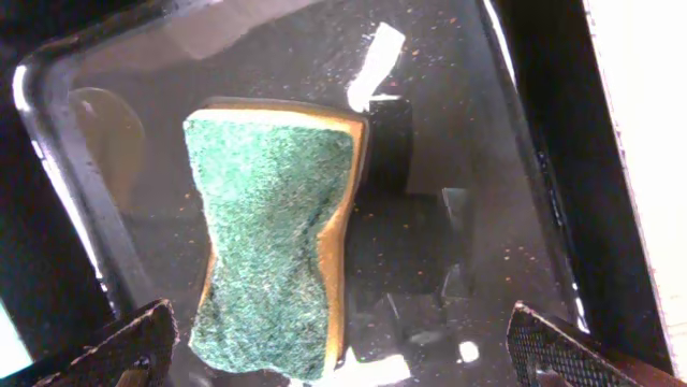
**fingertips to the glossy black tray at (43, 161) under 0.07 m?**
no

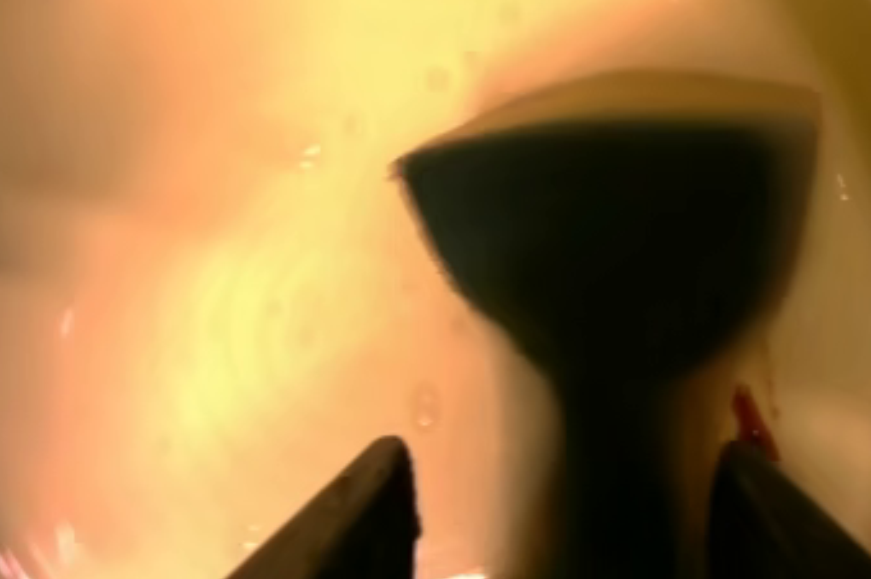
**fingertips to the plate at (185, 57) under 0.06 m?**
no

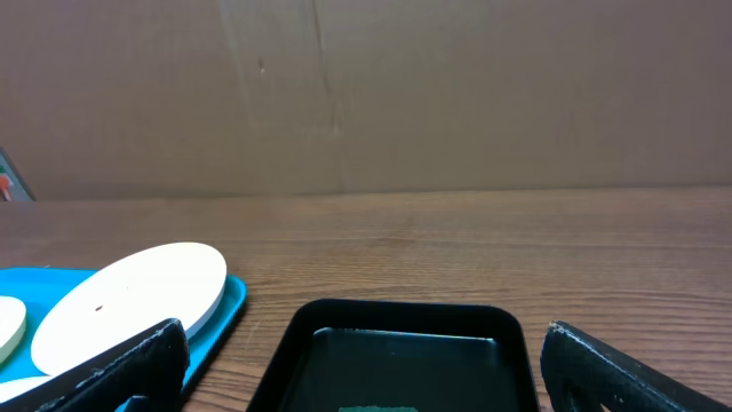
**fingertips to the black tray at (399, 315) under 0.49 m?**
yes

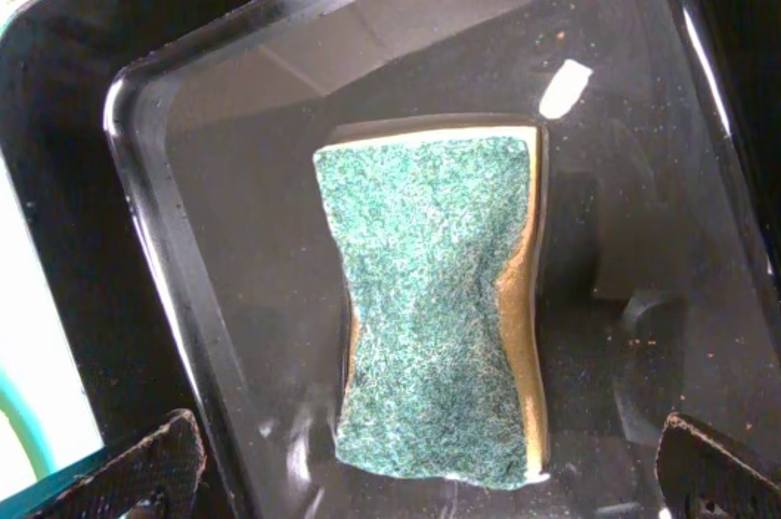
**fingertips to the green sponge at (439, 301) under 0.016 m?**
no

